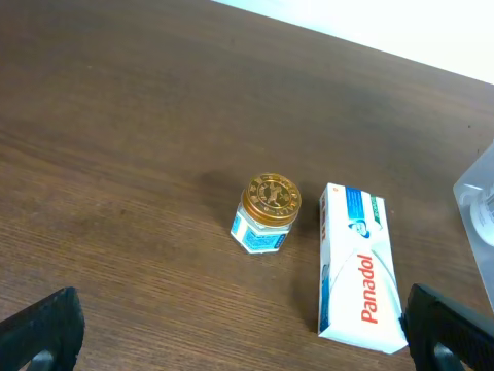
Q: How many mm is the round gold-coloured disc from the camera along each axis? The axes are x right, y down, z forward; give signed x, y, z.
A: (17, 6, 225)
